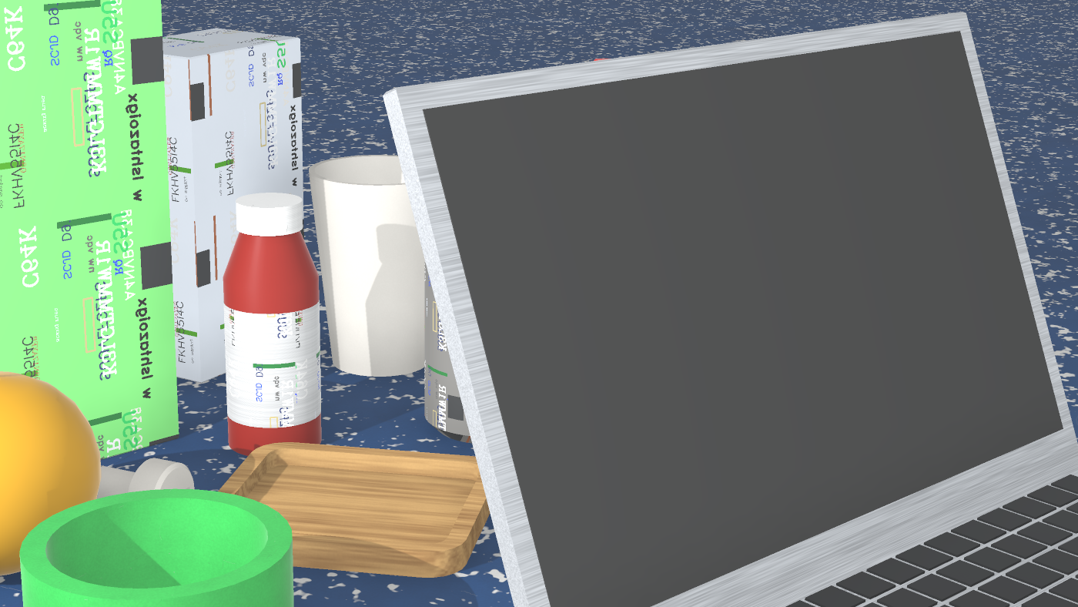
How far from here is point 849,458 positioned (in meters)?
0.727

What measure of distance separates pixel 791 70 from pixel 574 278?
0.161m

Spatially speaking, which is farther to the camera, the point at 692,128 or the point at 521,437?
the point at 692,128

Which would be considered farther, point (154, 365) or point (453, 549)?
point (154, 365)

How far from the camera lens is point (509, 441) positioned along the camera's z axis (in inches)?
24.20

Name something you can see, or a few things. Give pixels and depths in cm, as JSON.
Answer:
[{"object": "tray", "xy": [369, 506], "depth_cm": 77.0}]

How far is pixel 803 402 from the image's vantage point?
715mm

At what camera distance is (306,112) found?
5.400 feet

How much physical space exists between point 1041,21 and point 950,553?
177.6cm

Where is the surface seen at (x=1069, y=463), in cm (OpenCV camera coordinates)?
(24.0, 7.2, 81.0)

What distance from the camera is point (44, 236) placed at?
2.547 feet

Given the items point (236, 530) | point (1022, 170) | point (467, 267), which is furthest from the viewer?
point (1022, 170)

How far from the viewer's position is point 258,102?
3.043 feet

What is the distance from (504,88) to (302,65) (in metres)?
1.292

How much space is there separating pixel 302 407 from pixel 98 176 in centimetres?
14.0

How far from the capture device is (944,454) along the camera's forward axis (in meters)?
0.767

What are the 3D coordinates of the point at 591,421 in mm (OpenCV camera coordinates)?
(19, 42, 641)

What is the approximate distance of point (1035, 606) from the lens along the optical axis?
2.189 ft
